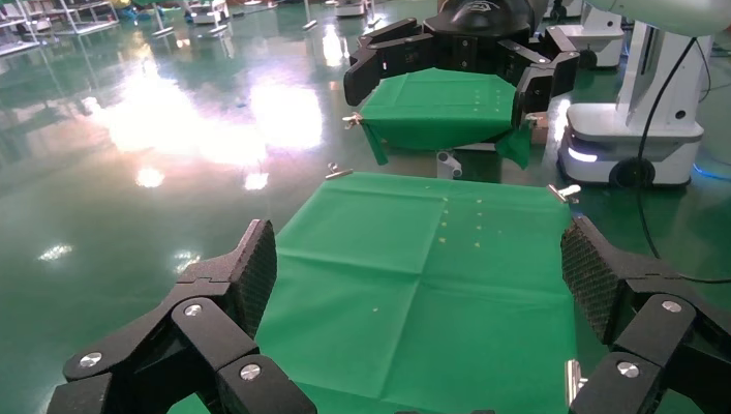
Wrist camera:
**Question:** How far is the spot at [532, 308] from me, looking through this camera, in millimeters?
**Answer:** 783 mm

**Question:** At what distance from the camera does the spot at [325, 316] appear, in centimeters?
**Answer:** 77.5 cm

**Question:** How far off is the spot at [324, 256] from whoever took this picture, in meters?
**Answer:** 0.912 m

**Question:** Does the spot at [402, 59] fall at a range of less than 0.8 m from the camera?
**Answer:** yes

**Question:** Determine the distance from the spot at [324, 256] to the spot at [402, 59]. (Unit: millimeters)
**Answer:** 622 mm

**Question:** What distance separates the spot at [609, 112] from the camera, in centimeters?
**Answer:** 280.2 cm

